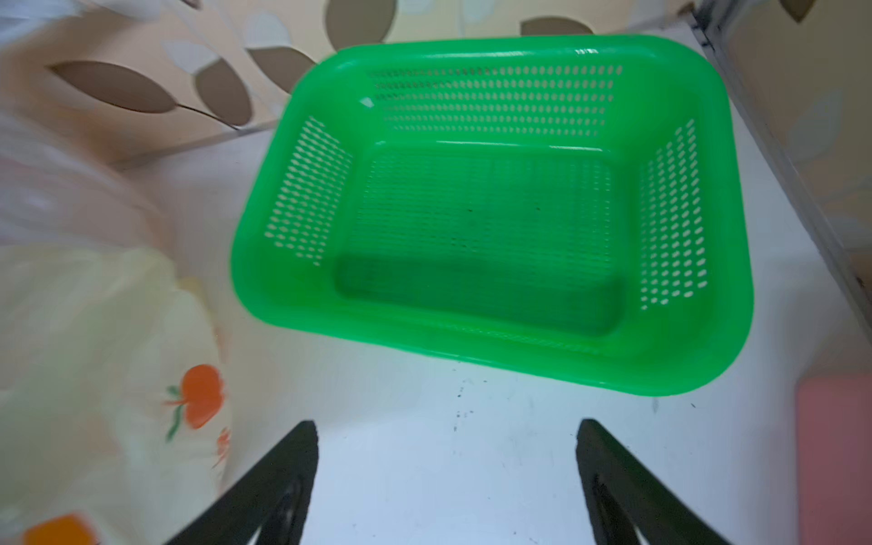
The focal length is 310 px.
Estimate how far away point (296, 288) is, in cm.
30.3
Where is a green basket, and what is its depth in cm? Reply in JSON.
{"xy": [495, 209], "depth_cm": 33.4}
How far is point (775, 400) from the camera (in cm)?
23.7
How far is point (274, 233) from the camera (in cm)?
28.9
